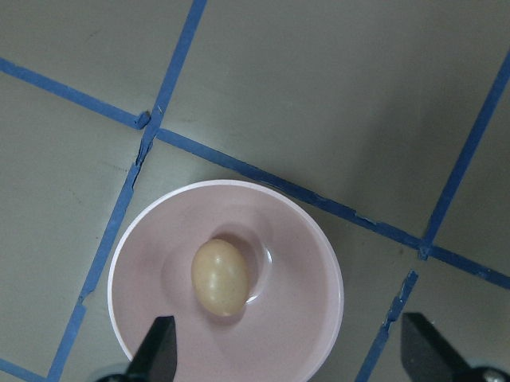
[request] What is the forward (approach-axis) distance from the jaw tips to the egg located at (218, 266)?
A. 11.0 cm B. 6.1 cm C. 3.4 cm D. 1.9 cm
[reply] A
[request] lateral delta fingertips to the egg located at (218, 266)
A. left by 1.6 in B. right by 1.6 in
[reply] A
